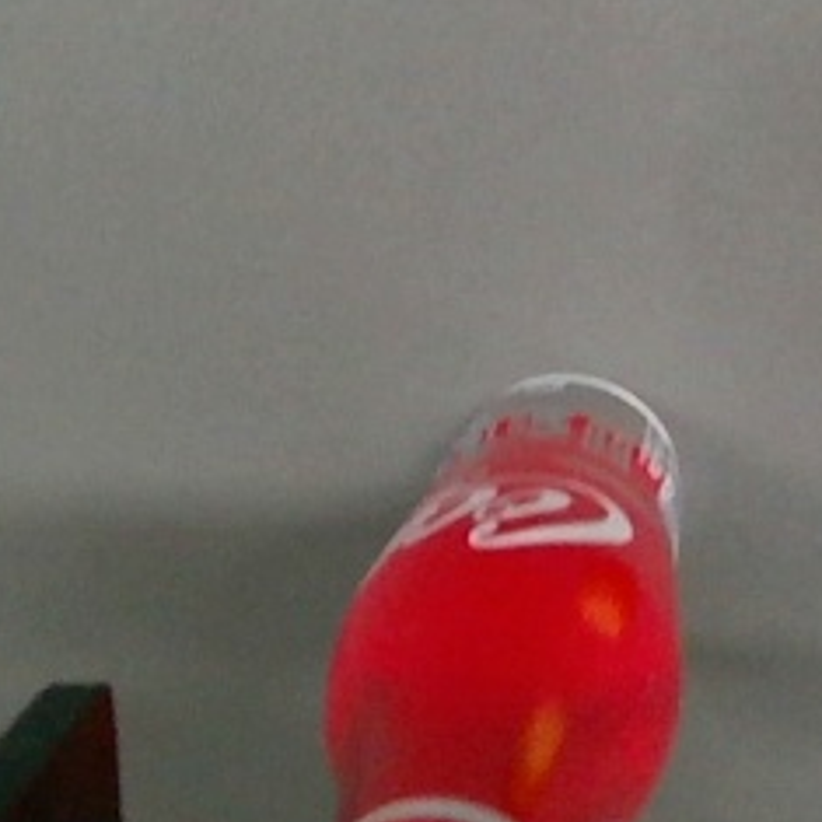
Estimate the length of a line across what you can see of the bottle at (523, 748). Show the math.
Real span ≈ 4.5 cm
Endpoints: (326, 709), (659, 776)
Span in pixels = √((659 − 326)² + (776 − 709)²) = 340 px
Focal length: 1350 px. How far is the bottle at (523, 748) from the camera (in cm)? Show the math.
Depth = focal length × real span / span in pixels = 1350 × 4.5 / 340 = 17.9 cm
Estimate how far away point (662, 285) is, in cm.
30.0
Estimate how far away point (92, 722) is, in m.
0.14
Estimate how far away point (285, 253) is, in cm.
30.3
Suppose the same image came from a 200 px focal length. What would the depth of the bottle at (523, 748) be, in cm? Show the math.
Depth = focal length × real span / span in pixels = 200 × 4.5 / 340 = 2.6 cm
